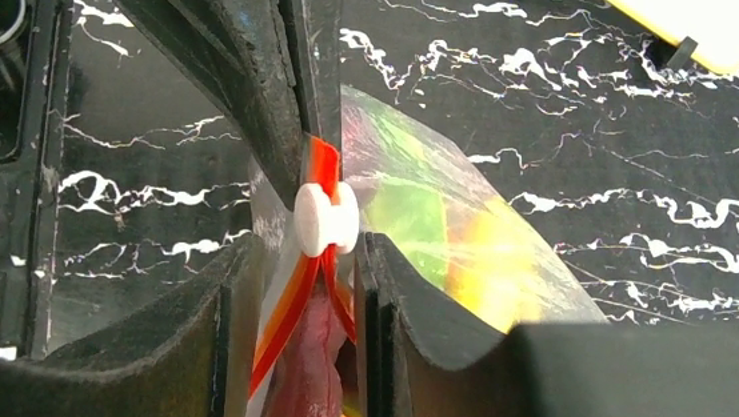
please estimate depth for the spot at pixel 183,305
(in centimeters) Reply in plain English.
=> Measured from the camera, the spot at pixel 183,305 is 9.2 centimeters away.
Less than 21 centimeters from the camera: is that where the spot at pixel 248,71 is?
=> yes
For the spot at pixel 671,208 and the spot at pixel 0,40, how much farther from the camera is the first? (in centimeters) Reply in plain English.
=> Relative to the spot at pixel 0,40, the spot at pixel 671,208 is further back by 15.6 centimeters.
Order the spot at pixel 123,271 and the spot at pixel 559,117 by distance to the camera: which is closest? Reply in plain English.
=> Comparing the spot at pixel 123,271 with the spot at pixel 559,117, the nearer to the camera is the spot at pixel 123,271.
